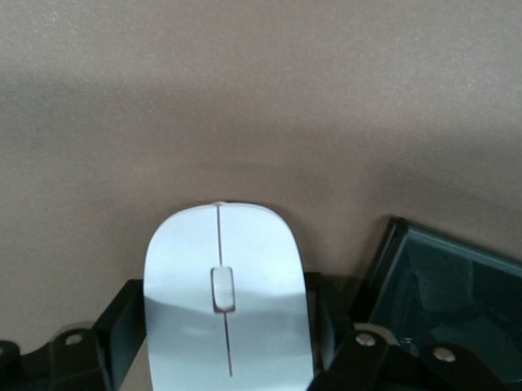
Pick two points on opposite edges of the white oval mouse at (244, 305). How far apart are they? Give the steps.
Real span ≈ 5.4 cm
Edge pixels: (146, 314), (306, 301)
Apparent span = √((306 - 146)² + (314 - 301)²) = 161 px
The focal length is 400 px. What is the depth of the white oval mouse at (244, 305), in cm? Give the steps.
Depth = focal length × real span / apparent span = 400 × 5.4 / 161 = 13.4 cm
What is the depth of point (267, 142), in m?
0.145
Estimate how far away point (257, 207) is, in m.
0.142
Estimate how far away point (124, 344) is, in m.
0.131
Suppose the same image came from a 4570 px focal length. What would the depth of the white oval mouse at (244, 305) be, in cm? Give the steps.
Depth = focal length × real span / apparent span = 4570 × 5.4 / 161 = 153.3 cm
